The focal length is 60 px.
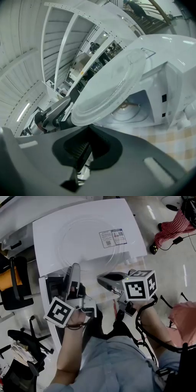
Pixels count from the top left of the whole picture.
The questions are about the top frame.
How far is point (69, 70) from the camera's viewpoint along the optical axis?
4.744 ft

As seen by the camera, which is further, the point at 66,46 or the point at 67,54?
the point at 67,54

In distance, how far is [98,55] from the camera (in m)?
0.517

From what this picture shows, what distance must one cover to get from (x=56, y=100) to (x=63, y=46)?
441.3 cm

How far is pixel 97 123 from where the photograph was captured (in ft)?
1.091

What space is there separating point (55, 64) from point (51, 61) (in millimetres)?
244

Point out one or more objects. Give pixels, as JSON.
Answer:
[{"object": "roller ring", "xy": [128, 104]}, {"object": "checked cloth", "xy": [177, 143]}, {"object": "plate", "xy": [110, 88]}]

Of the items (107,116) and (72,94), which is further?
(72,94)

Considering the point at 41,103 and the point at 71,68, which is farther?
the point at 41,103

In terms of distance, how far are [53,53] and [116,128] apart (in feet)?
5.474

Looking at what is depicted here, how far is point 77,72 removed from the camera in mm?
1133

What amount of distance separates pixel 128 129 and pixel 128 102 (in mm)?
143

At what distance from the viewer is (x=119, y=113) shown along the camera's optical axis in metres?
0.309

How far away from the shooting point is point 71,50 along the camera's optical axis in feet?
2.479

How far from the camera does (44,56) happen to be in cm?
67.0

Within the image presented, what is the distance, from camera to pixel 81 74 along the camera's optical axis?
30.28 inches

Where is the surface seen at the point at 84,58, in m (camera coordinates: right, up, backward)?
(-0.237, 0.728, -0.896)

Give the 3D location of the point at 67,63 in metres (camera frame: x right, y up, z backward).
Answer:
(-0.660, 0.779, -1.072)
